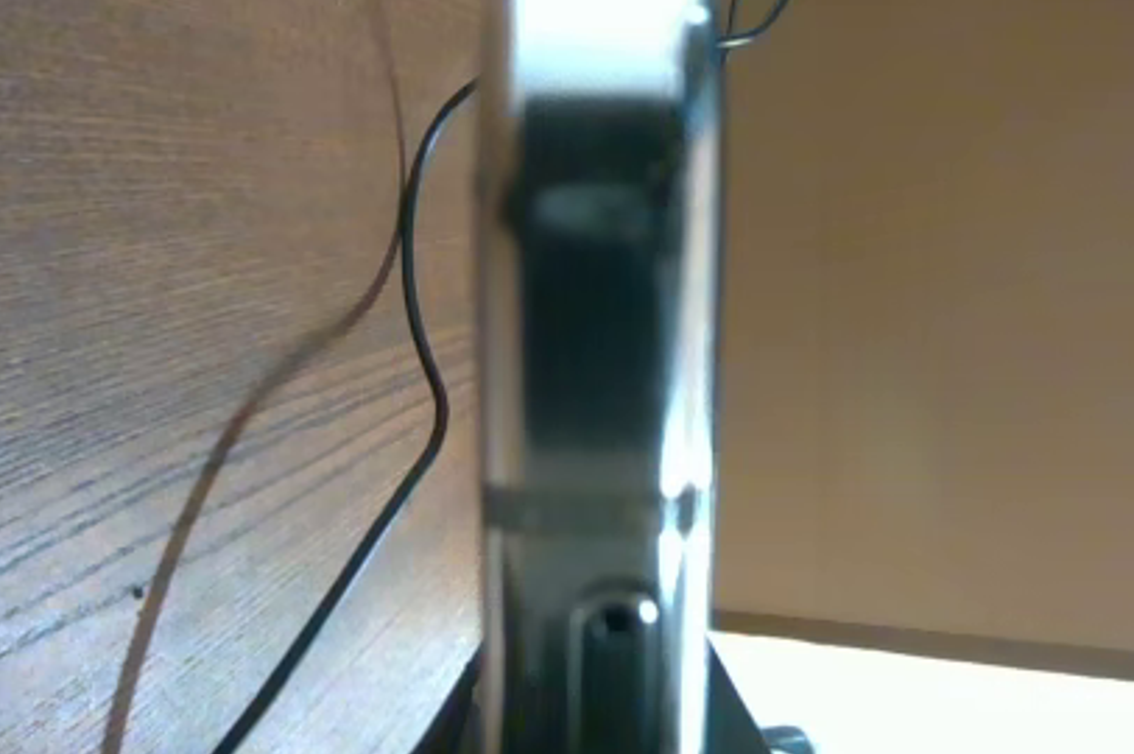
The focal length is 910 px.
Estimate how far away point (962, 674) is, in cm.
101.0
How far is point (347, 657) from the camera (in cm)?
31.0
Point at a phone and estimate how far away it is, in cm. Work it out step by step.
Position in the image: (599, 135)
Edge pixels: (481, 375), (713, 375)
Size in the image = 713 - 481 = 232 px
True size ≈ 1.5 cm
Depth = focal length × true size / size in the image = 910 × 1.5 / 232 = 5.9 cm
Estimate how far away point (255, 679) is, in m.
0.26
